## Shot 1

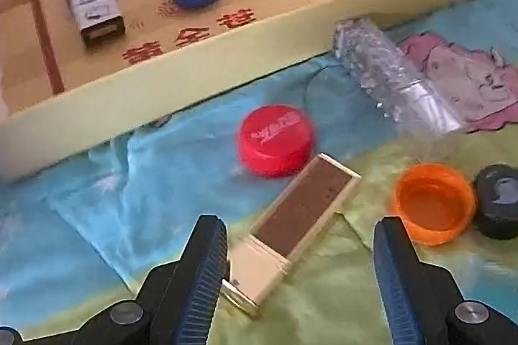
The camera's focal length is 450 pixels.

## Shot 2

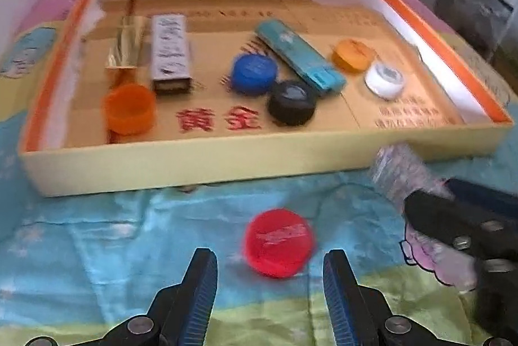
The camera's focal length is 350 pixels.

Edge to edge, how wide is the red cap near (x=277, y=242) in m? It's about 0.031m across.
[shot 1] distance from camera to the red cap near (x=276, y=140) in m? About 0.173m from the camera.
